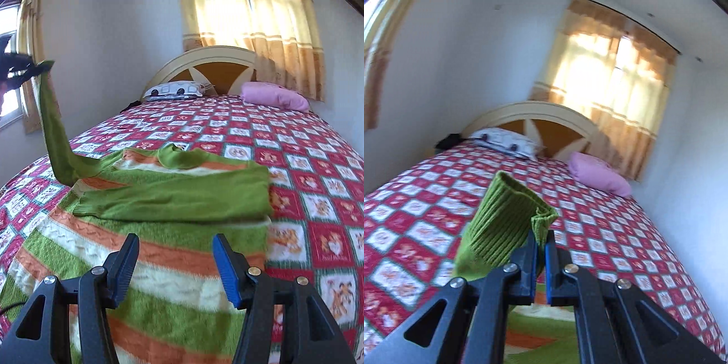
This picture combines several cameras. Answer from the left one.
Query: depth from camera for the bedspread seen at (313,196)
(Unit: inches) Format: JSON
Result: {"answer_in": 11.4}
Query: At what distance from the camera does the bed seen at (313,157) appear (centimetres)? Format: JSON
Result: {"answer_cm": 43.0}
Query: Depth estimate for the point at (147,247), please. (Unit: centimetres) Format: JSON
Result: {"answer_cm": 22.2}
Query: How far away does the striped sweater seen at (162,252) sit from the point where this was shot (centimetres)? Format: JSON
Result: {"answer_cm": 21.2}
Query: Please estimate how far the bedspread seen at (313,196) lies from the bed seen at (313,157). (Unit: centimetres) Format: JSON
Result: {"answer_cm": 22.8}
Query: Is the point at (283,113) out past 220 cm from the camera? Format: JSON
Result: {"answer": false}
